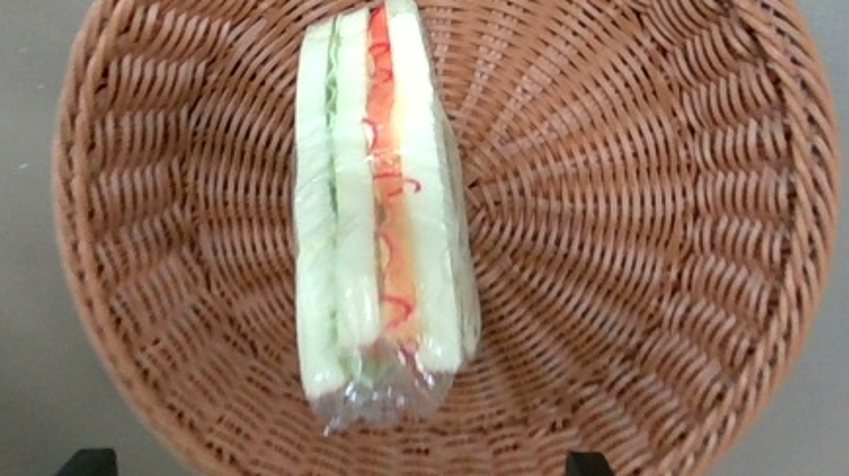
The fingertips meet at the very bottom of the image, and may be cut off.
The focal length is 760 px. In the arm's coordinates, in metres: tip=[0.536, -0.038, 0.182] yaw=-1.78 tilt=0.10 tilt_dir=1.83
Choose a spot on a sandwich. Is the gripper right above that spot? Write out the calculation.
Sandwich: pixel (379, 201)
Going straight down, the gripper lands at: (376, 363)
Gap right in the image ≈ -0.003 m
Gap up in the image ≈ 0.041 m
Image right, in the arm's axes = (cos(yaw), sin(yaw)) = (cos(-1.78), sin(-1.78)) = (-0.208, -0.978)
Image up, in the arm's axes = (-sin(yaw), cos(yaw)) = (0.978, -0.208)
Move = gap right × image right + gap up × image up = -0.003 × (-0.208, -0.978) + 0.041 × (0.978, -0.208) = (0.041, -0.006) m
New position = tip + move = (0.536, -0.038) + (0.041, -0.006) = (0.577, -0.044) m
Distance to move = √(0.041² + (-0.006)²) = 0.041 m
Lined up (within 0.02 m)? 0.041 ≥ 0.02, so no
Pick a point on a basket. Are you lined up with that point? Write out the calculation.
Basket: pixel (654, 131)
Going straight down, the gripper lands at: (376, 363)
Gap right in the image ≈ 0.101 m
Gap up in the image ≈ 0.055 m
Image right, in the arm's axes = (cos(yaw), sin(yaw)) = (cos(-1.78), sin(-1.78)) = (-0.208, -0.978)
Image up, in the arm's axes = (-sin(yaw), cos(yaw)) = (0.978, -0.208)
Move = gap right × image right + gap up × image up = 0.101 × (-0.208, -0.978) + 0.055 × (0.978, -0.208) = (0.033, -0.110) m
New position = tip + move = (0.536, -0.038) + (0.033, -0.110) = (0.569, -0.148) m
Distance to move = √(0.033² + (-0.110)²) = 0.115 m
Lined up (within 0.02 m)? 0.115 ≥ 0.02, so no
